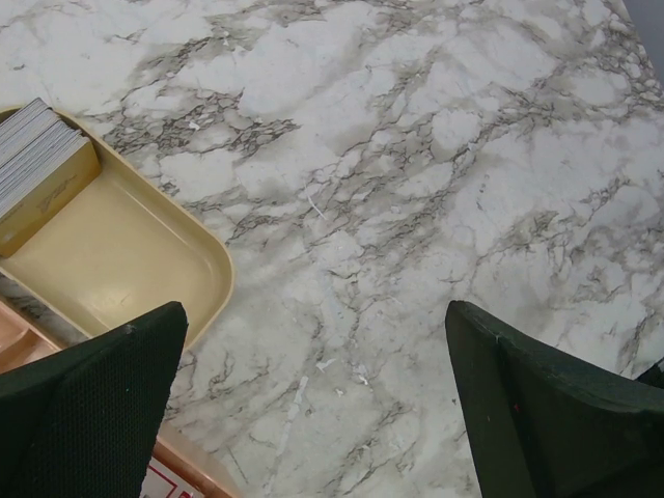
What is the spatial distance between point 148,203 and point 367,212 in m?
0.186

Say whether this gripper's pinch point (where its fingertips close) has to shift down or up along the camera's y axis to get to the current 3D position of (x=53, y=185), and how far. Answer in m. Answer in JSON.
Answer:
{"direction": "up", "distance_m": 0.061}

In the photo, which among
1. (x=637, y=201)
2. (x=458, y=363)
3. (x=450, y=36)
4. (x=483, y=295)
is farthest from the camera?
(x=637, y=201)

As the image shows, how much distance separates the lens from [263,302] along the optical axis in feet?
1.189

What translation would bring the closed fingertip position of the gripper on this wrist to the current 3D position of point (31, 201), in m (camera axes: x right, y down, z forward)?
(-0.178, -0.049, 0.127)

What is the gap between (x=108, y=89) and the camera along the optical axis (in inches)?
13.88

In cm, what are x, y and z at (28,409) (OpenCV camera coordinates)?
(-4.9, 2.6, 7.3)

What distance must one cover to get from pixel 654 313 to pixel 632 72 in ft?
1.091

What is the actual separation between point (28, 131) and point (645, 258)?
2.086ft

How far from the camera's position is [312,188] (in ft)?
1.308

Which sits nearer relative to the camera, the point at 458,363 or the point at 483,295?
the point at 458,363

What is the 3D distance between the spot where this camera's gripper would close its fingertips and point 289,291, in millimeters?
226

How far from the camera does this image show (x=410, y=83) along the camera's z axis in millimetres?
463

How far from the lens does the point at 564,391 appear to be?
0.247ft

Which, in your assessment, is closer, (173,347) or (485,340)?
(485,340)

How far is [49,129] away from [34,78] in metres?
0.092

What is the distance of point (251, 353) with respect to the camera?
35.1 cm

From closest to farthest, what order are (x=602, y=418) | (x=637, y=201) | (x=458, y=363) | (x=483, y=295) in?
(x=602, y=418) → (x=458, y=363) → (x=483, y=295) → (x=637, y=201)

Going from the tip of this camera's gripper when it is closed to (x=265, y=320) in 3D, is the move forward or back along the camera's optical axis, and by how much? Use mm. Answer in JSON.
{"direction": "forward", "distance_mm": 211}

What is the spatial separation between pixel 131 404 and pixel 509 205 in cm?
44.8

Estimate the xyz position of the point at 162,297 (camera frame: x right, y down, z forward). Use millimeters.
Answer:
(-126, 36, 335)

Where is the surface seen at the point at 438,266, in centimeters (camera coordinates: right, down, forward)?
(10.2, 1.6, 43.0)

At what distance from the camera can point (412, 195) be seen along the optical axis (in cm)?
43.5

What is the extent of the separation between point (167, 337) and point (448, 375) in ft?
1.087

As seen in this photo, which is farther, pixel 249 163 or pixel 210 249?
pixel 249 163

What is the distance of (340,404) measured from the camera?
0.369m

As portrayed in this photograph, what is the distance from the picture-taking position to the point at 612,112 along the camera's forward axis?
57.6 centimetres
